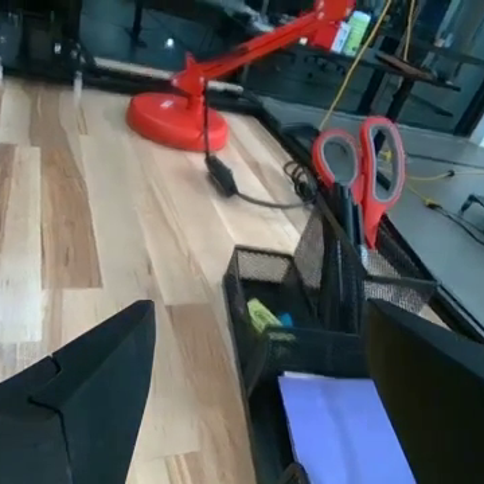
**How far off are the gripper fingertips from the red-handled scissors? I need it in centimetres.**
The distance from the fingertips to the red-handled scissors is 26.7 cm.

